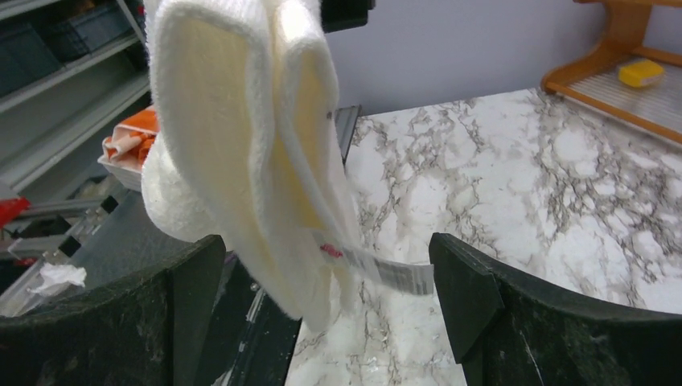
Question: Checking: how far is the spot at pixel (22, 174) from the spot at pixel (60, 327), in mm?
Answer: Estimated: 2228 millimeters.

Question: Checking: how far is the spot at pixel (80, 117) from my camera right now, in mm?
Answer: About 2187 millimeters.

Question: How far is the spot at pixel (22, 174) from me, looking through this camera, in mm?
Answer: Its depth is about 1684 millimeters.

Question: Which one is closer to the lens, the spot at pixel (496, 61) or the spot at pixel (564, 305), in this image?
Answer: The spot at pixel (564, 305), by the look of it.

Question: Depth to the spot at pixel (422, 353), please. Report lengths in mm.
Answer: Roughly 337 millimeters.

Question: Compute the depth of the spot at pixel (493, 297) in camera coordinates. Report lengths in mm.
Answer: It's roughly 89 millimeters from the lens.

Question: depth of the spot at pixel (60, 327)
Report lengths in mm.
Answer: The spot at pixel (60, 327) sits about 61 millimeters away.

